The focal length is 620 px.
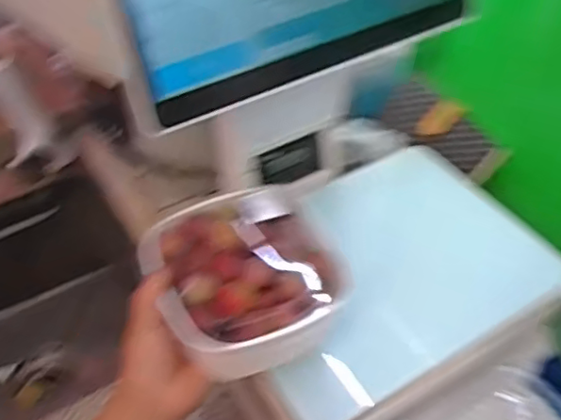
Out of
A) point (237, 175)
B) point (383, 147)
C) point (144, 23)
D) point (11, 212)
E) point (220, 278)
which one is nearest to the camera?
point (144, 23)

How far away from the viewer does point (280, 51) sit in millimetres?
576

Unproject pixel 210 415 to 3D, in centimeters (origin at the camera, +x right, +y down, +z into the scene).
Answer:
(-7.8, 23.0, 68.6)

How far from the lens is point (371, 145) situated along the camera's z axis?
0.849 m

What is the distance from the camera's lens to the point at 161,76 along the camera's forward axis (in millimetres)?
514

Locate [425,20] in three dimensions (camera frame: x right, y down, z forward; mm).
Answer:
(152, -200, 656)

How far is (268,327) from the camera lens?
50.7 cm

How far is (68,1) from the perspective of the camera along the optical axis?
601 mm

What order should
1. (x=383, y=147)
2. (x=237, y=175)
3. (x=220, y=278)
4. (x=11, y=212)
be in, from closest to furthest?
(x=220, y=278) → (x=237, y=175) → (x=383, y=147) → (x=11, y=212)

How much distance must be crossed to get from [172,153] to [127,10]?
0.324m

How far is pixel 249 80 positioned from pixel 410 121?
0.345 m

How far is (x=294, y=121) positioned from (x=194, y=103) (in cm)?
21.7

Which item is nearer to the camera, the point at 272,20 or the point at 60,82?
the point at 272,20

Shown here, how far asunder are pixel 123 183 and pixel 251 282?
512 mm

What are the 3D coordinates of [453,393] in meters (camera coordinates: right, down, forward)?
(0.182, 0.193, 0.658)

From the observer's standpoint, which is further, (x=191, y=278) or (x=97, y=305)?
(x=97, y=305)

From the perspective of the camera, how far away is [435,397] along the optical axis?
0.643 m

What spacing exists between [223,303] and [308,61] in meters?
0.254

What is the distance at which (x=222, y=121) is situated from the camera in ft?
2.306

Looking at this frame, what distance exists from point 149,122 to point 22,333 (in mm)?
681

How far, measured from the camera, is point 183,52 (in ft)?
1.708

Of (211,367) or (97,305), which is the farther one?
(97,305)

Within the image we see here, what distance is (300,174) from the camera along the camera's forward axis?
0.793 m
